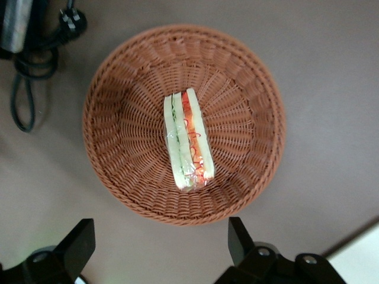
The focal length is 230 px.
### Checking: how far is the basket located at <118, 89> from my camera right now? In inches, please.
It's about 13.8 in away.

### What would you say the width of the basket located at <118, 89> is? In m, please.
0.289 m or so.

